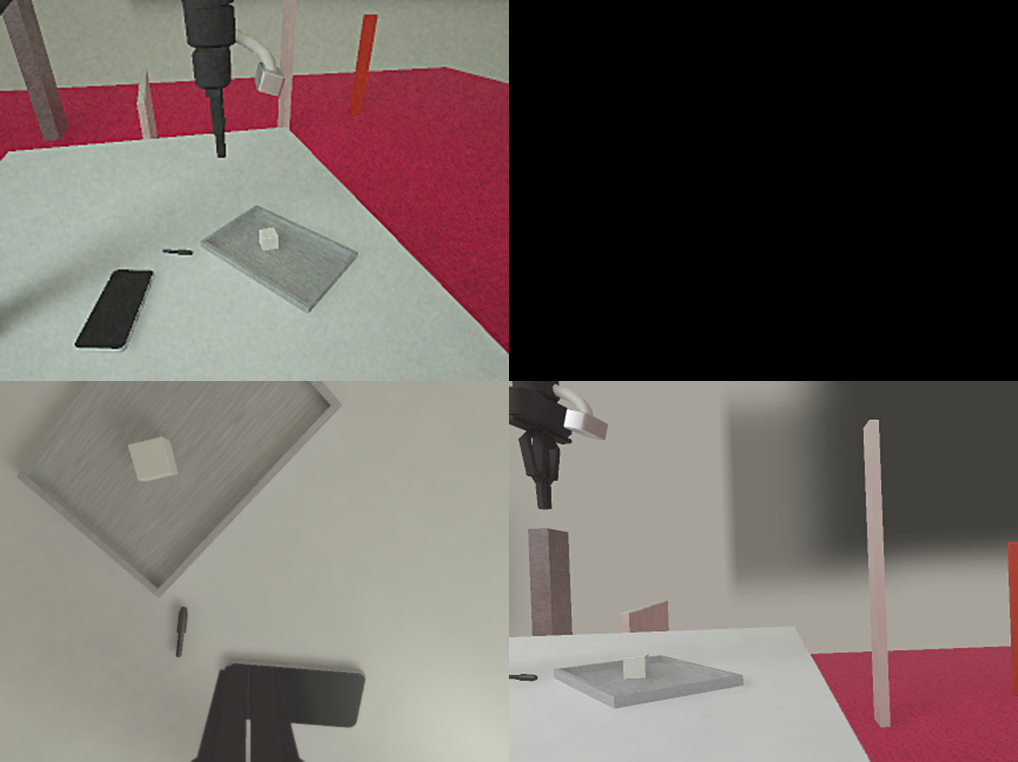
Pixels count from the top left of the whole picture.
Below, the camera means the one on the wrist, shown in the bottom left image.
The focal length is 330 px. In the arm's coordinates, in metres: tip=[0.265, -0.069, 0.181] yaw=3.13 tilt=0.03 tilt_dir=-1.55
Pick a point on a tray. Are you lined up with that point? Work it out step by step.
Tray: pixel (208, 453)
Where the gripper would land: (249, 543)
Gap right in the picture: about -0.039 m
Gap up in the picture: about 0.087 m
Picture right, in the arm's axes = (cos(yaw), sin(yaw)) = (cos(3.13), sin(3.13)) = (-1.000, 0.012)
Picture up, in the arm's axes = (-sin(yaw), cos(yaw)) = (-0.012, -1.000)
Move = gap right * picture right + gap up * picture up = -0.039 * (-1.000, 0.012) + 0.087 * (-0.012, -1.000) = (0.038, -0.087) m
New position = tip + move = (0.265, -0.069) + (0.038, -0.087) = (0.303, -0.156) m
Distance to move = sqrt(0.038^2 + (-0.087)^2) = 0.095 m
Lined up (within 0.02 m)? 0.095 >= 0.02, so no
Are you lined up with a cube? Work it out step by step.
Cube: pixel (153, 458)
Where the gripper would land: (249, 543)
Gap right in the picture: about -0.082 m
Gap up in the picture: about 0.079 m
Picture right, in the arm's axes = (cos(yaw), sin(yaw)) = (cos(3.13), sin(3.13)) = (-1.000, 0.012)
Picture up, in the arm's axes = (-sin(yaw), cos(yaw)) = (-0.012, -1.000)
Move = gap right * picture right + gap up * picture up = -0.082 * (-1.000, 0.012) + 0.079 * (-0.012, -1.000) = (0.081, -0.080) m
New position = tip + move = (0.265, -0.069) + (0.081, -0.080) = (0.346, -0.149) m
Distance to move = sqrt(0.081^2 + (-0.080)^2) = 0.114 m
Lined up (within 0.02 m)? 0.114 >= 0.02, so no
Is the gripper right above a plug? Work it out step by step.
Plug: pixel (182, 629)
Where the gripper would land: (249, 543)
Gap right in the picture: about -0.070 m
Gap up in the picture: about -0.090 m
Picture right, in the arm's axes = (cos(yaw), sin(yaw)) = (cos(3.13), sin(3.13)) = (-1.000, 0.012)
Picture up, in the arm's axes = (-sin(yaw), cos(yaw)) = (-0.012, -1.000)
Move = gap right * picture right + gap up * picture up = -0.070 * (-1.000, 0.012) + (-0.090) * (-0.012, -1.000) = (0.071, 0.089) m
New position = tip + move = (0.265, -0.069) + (0.071, 0.089) = (0.336, 0.020) m
Distance to move = sqrt(0.071^2 + 0.089^2) = 0.114 m
Lined up (within 0.02 m)? 0.114 >= 0.02, so no
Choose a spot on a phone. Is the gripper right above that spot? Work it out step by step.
Phone: pixel (315, 692)
Where the gripper would land: (249, 543)
Gap right in the picture: about 0.075 m
Gap up in the picture: about -0.166 m
Picture right, in the arm's axes = (cos(yaw), sin(yaw)) = (cos(3.13), sin(3.13)) = (-1.000, 0.012)
Picture up, in the arm's axes = (-sin(yaw), cos(yaw)) = (-0.012, -1.000)
Move = gap right * picture right + gap up * picture up = 0.075 * (-1.000, 0.012) + (-0.166) * (-0.012, -1.000) = (-0.073, 0.167) m
New position = tip + move = (0.265, -0.069) + (-0.073, 0.167) = (0.192, 0.098) m
Distance to move = sqrt((-0.073)^2 + 0.167^2) = 0.182 m
Lined up (within 0.02 m)? 0.182 >= 0.02, so no
